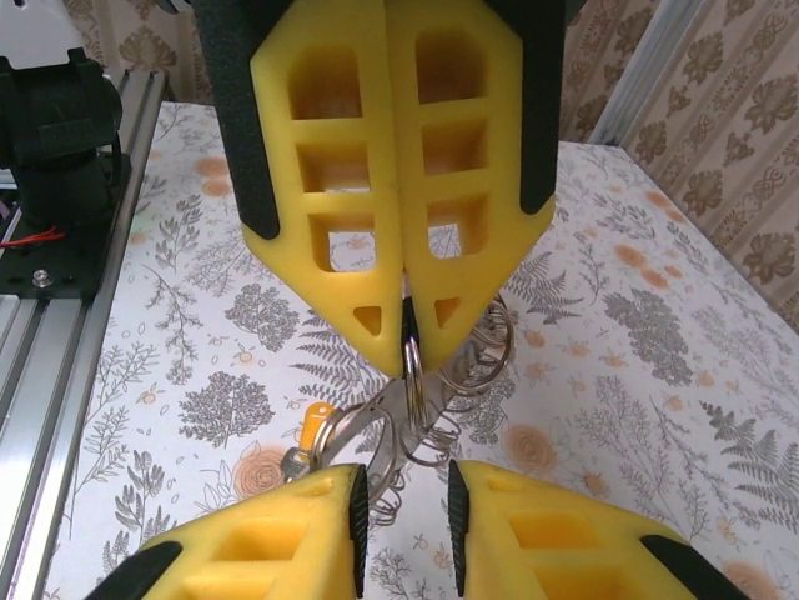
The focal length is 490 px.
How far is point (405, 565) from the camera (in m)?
0.298
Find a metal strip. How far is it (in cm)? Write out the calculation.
Pixel: (669, 24)
Opposite edges: (629, 61), (660, 79)
Apparent span = √((660 − 629)² + (79 − 61)²) = 36 px
Actual span ≈ 5.7 cm
Distance from the camera = focal length × actual span / apparent span = 490 × 5.7 / 36 = 77.6 cm
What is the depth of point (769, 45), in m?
0.625
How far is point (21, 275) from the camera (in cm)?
37.2
